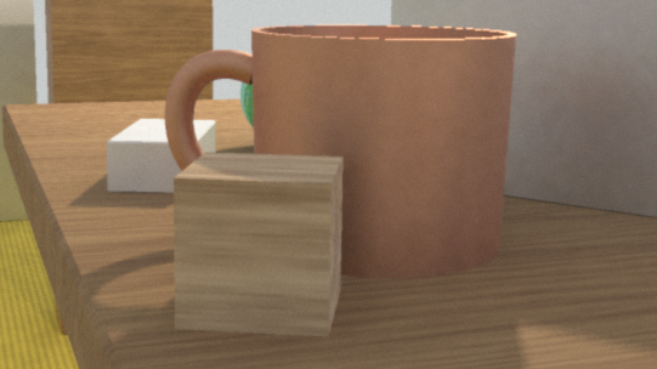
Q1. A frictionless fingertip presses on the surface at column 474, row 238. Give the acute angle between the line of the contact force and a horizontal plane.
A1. 2°

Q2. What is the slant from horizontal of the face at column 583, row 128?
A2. 90°

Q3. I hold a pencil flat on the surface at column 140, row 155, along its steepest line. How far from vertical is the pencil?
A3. 0°

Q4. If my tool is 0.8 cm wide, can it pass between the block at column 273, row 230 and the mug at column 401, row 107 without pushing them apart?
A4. Yep

